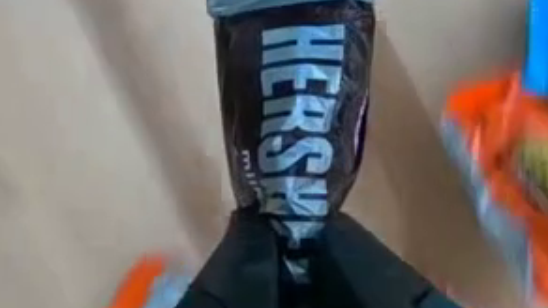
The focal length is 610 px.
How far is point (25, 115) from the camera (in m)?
0.213
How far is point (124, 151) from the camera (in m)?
0.209
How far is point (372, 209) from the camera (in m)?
0.200
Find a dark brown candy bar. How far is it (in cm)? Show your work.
Pixel: (293, 17)
Endpoints: (222, 110), (366, 92)
Size in the image = √((366 − 222)² + (110 − 92)²) = 145 px
Real size ≈ 2.3 cm
Depth = focal length × real size ÷ size in the image = 610 × 2.3 ÷ 145 = 9.7 cm
